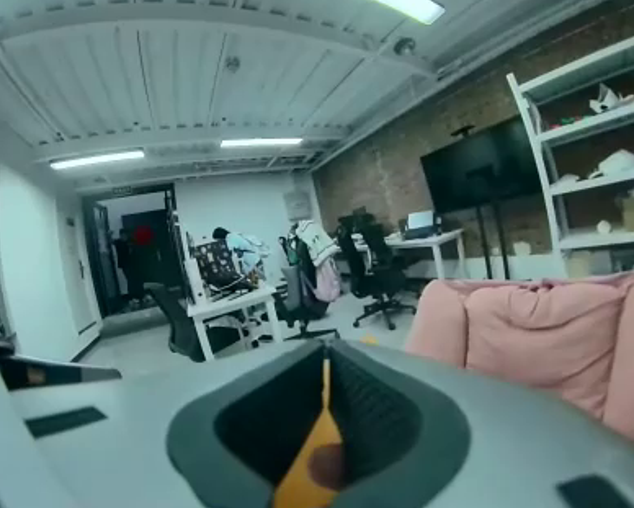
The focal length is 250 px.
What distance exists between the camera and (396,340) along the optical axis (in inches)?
83.37

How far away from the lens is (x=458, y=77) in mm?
2147

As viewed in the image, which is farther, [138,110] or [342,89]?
[342,89]

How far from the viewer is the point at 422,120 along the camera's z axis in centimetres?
282.7

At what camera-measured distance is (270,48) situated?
6.008ft

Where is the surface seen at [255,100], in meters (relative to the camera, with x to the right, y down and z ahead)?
(-0.803, -1.920, 2.716)

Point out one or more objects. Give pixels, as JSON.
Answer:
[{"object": "cushion", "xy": [299, 500]}]

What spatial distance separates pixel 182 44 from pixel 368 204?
3524 mm

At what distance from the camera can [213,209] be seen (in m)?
4.80

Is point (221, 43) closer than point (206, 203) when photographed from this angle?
Yes

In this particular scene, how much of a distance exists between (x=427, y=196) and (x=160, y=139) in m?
3.71

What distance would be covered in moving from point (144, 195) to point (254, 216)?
2340 mm

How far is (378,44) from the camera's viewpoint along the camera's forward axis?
1.92m

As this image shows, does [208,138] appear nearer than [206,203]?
Yes

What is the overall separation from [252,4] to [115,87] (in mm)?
1598

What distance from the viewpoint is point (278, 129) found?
3538mm

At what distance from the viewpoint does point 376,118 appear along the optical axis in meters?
3.46

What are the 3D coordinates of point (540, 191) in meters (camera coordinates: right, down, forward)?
(1.909, -0.474, 1.609)
